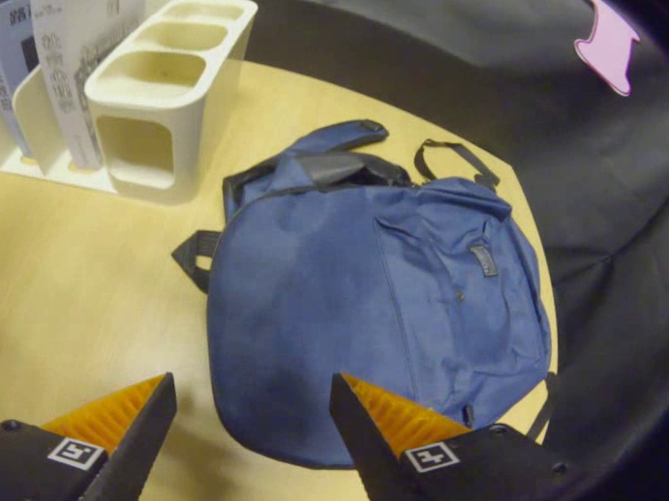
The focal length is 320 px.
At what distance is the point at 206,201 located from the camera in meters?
0.34

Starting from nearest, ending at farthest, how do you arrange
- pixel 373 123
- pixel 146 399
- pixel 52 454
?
pixel 52 454 < pixel 146 399 < pixel 373 123

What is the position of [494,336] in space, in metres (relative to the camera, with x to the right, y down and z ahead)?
(0.184, 0.099, 0.312)

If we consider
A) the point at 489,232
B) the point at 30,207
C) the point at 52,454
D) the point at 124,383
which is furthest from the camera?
the point at 489,232

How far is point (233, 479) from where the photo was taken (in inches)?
8.51

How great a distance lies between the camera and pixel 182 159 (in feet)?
0.91

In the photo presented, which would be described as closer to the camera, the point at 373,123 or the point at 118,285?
the point at 118,285

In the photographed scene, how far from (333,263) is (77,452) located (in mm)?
250

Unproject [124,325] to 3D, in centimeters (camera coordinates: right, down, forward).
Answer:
(-19.6, 8.1, 24.8)

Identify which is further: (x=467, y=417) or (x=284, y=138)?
(x=284, y=138)

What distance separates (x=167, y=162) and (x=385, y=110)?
452mm

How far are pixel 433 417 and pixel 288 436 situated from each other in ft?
0.51

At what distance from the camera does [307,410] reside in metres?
0.22

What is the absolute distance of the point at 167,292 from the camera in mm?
278

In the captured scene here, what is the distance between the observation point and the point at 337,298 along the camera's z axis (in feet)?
0.88

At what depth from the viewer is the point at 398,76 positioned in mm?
529

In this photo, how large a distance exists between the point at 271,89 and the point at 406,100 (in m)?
0.27

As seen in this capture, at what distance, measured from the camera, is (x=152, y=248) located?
294 millimetres

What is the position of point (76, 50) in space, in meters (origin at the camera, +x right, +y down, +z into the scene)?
(-0.213, -0.225, 0.165)

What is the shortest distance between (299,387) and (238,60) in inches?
15.83

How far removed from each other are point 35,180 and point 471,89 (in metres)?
0.75

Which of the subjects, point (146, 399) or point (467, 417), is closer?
point (146, 399)

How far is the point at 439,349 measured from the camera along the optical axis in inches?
10.50
